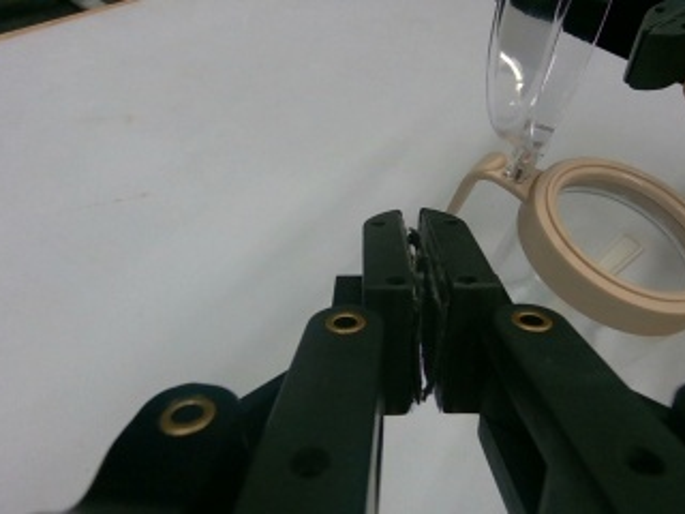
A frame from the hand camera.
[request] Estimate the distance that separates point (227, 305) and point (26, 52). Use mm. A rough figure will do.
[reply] 252 mm
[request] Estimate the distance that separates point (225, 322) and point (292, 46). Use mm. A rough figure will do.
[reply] 270 mm
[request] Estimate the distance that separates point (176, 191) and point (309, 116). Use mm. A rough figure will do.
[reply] 115 mm
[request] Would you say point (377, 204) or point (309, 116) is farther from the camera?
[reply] point (309, 116)
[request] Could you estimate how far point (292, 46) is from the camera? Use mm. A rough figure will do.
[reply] 397 mm
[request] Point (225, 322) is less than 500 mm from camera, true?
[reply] yep
